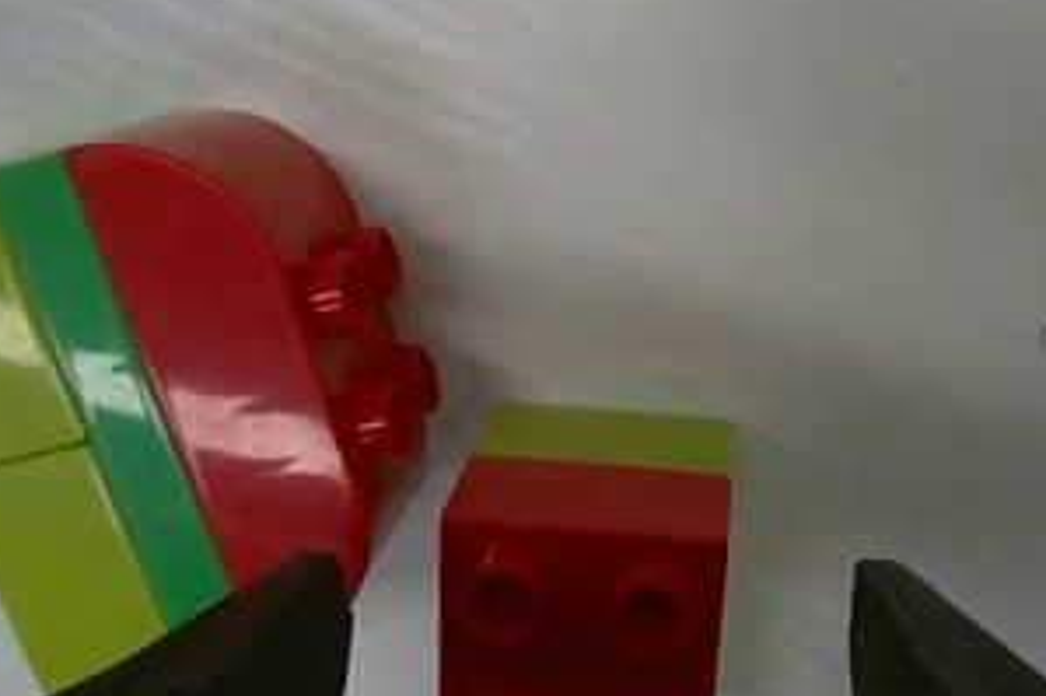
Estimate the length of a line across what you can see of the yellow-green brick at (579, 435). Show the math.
Physical span ≈ 3.1 cm
Opposite edges: (489, 427), (737, 449)
Apparent span = √((737 - 489)² + (449 - 427)²) = 249 px
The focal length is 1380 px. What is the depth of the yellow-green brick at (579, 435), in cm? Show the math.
Depth = focal length × physical span / apparent span = 1380 × 3.1 / 249 = 17.2 cm
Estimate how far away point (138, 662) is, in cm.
10.9
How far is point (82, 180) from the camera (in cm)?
14.6
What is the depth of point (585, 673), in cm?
15.2
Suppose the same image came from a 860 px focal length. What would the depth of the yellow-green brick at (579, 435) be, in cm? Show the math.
Depth = focal length × physical span / apparent span = 860 × 3.1 / 249 = 10.7 cm
